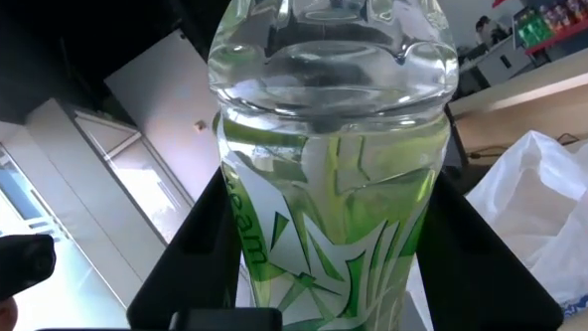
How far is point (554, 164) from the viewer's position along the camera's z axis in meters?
0.45

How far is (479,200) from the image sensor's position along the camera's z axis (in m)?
0.54

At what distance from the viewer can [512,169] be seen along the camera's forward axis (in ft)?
1.73

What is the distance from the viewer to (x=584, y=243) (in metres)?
0.34

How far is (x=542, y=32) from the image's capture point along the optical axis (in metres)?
1.90
